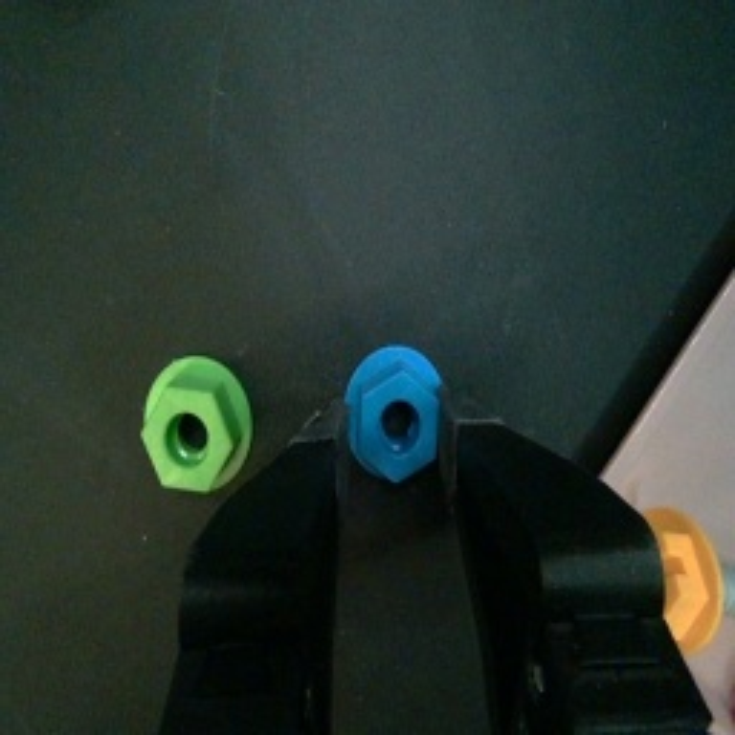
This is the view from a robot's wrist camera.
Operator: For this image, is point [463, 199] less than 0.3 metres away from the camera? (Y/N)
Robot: Y.
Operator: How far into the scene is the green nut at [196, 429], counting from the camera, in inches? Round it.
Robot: 5 inches.
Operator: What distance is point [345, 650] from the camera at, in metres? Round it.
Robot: 0.15 metres.
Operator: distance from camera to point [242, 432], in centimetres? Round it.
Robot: 13 centimetres.
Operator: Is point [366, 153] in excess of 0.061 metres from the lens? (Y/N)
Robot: Y.
